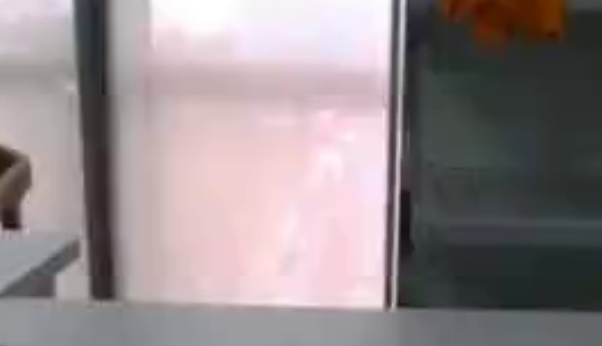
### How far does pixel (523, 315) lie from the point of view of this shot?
588mm from the camera.

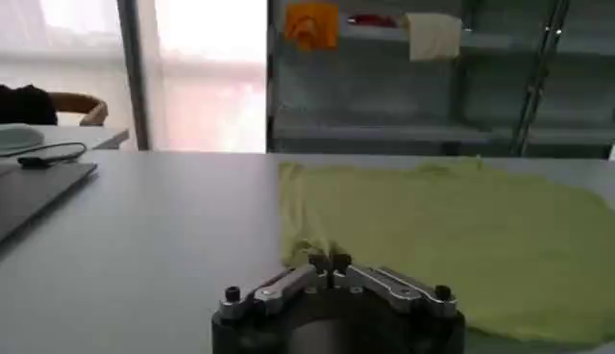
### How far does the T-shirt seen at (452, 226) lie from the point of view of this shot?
404mm from the camera.

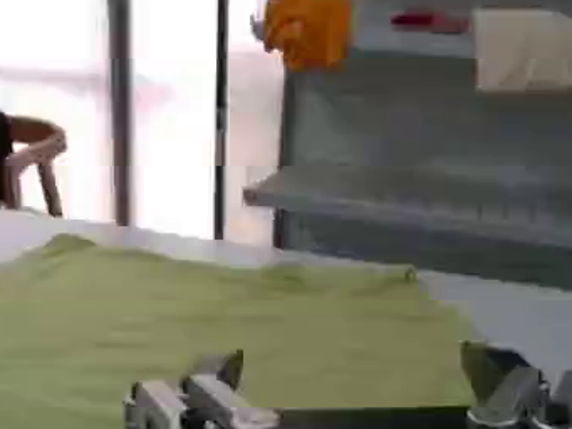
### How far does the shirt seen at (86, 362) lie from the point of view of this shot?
439mm from the camera.

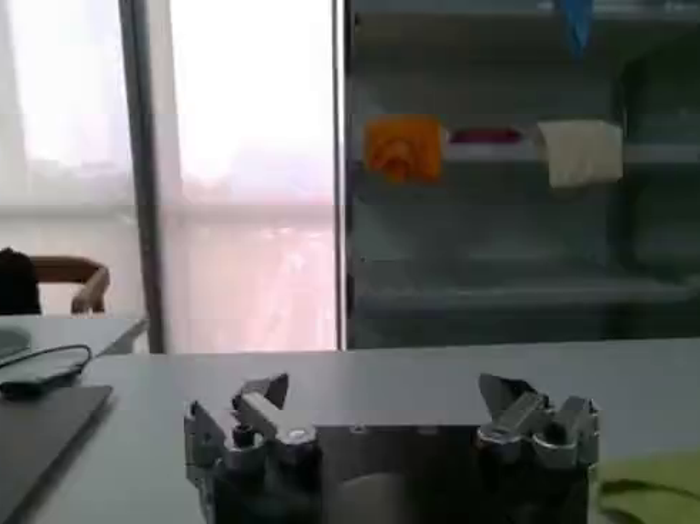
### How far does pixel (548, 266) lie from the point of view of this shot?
1451mm from the camera.

